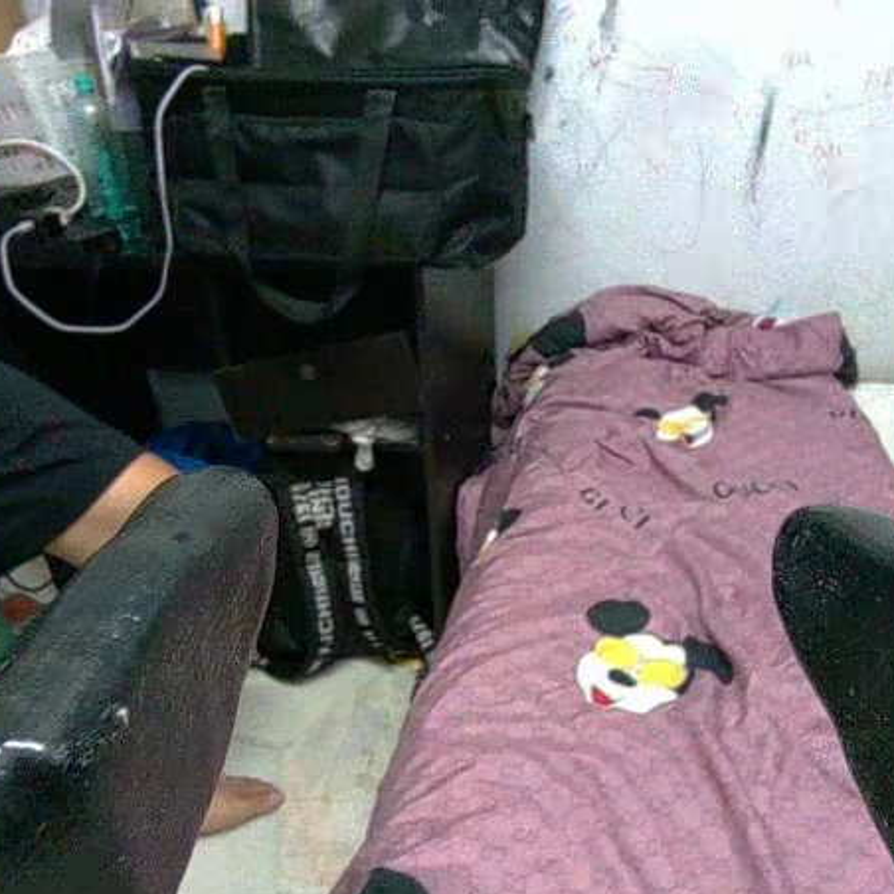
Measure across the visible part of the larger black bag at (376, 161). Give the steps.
Real size: about 41.3 cm
Edges: (167, 161), (525, 161)
Size in pixels = 525 - 167 = 358 px
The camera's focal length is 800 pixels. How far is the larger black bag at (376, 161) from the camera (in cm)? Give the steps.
Depth = focal length * real size / size in pixels = 800 * 41.3 / 358 = 92.3 cm
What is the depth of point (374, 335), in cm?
102.8
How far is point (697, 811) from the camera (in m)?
0.525
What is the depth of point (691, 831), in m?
0.513
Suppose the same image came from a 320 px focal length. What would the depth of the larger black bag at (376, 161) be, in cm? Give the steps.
Depth = focal length * real size / size in pixels = 320 * 41.3 / 358 = 36.9 cm
